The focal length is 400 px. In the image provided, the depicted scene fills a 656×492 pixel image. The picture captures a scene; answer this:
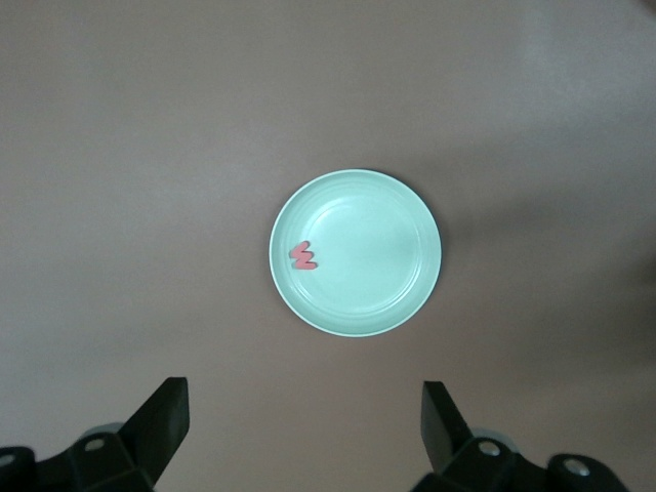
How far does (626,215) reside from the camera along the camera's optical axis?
0.460m

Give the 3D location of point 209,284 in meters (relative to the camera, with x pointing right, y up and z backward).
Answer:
(-0.156, -0.044, -0.510)

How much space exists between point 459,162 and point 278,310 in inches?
11.25

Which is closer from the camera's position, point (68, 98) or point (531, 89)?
point (531, 89)

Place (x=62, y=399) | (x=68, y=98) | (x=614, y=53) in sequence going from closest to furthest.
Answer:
(x=614, y=53)
(x=68, y=98)
(x=62, y=399)

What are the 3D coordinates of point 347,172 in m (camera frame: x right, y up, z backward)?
(0.019, 0.087, -0.445)

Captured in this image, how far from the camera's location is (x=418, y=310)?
1.638ft

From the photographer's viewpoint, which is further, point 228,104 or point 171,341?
point 171,341

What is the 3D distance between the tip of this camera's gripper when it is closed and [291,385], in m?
0.389

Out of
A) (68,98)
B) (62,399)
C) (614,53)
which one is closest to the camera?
(614,53)

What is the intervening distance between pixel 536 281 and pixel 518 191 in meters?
0.114

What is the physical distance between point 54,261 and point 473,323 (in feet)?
1.797

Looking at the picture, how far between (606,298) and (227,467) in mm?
553

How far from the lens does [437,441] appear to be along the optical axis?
0.128 m

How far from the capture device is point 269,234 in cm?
49.2

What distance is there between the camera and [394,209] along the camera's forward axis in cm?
46.8

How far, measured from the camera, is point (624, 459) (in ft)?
1.716

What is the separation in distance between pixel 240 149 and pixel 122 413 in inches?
16.04

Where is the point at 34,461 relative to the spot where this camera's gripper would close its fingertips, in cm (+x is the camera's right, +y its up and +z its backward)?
(-7.1, 0.4, 5.6)

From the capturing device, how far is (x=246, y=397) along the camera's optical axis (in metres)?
0.540

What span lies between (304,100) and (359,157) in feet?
0.295

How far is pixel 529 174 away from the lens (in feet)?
1.502

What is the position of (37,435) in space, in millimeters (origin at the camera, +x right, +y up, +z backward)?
(-427, -269, -573)

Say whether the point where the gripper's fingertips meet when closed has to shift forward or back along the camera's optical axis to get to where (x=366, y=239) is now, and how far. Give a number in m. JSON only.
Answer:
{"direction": "forward", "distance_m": 0.316}

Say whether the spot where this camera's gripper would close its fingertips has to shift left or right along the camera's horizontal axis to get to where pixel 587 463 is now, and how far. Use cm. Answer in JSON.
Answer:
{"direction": "right", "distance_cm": 7.2}

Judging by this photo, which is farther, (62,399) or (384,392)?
(62,399)

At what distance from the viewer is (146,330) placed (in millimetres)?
529
